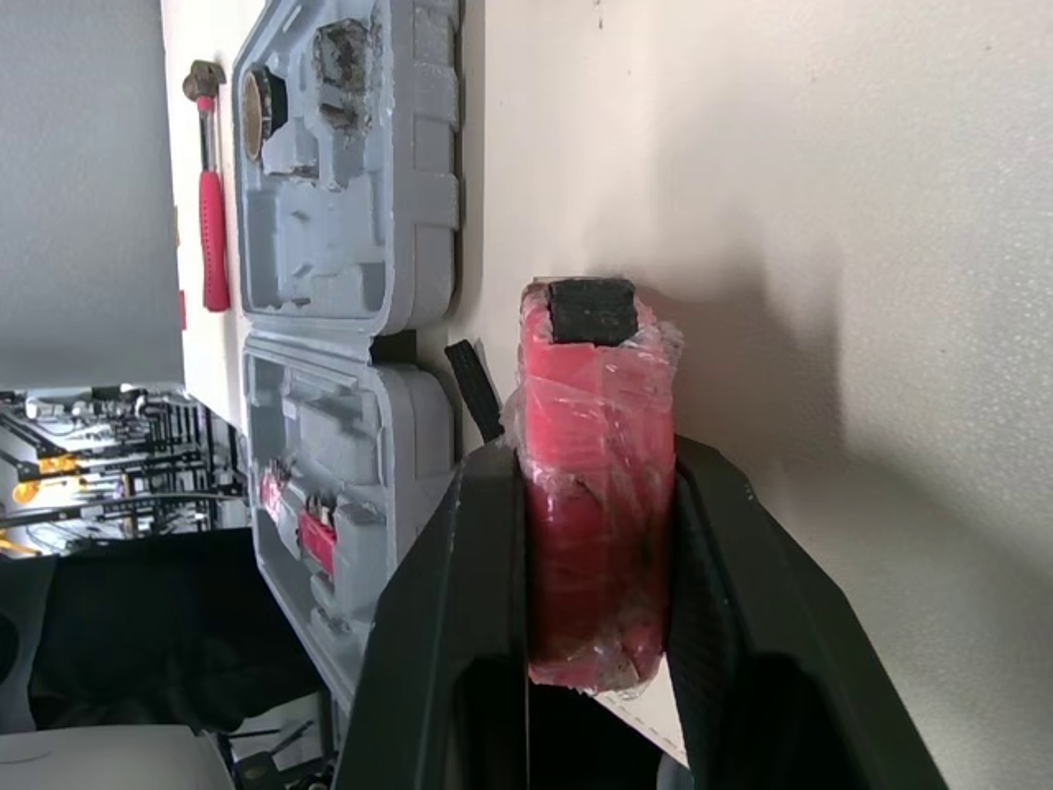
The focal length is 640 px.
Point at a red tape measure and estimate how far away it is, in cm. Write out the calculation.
Pixel: (594, 492)
Edge pixels: (577, 688), (595, 344)
Size in the image = √((595 - 577)² + (688 - 344)²) = 344 px
Real size ≈ 4.1 cm
Depth = focal length × real size / size in the image = 640 × 4.1 / 344 = 7.6 cm
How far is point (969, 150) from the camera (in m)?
0.068
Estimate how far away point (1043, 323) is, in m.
0.064
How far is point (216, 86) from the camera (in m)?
0.440
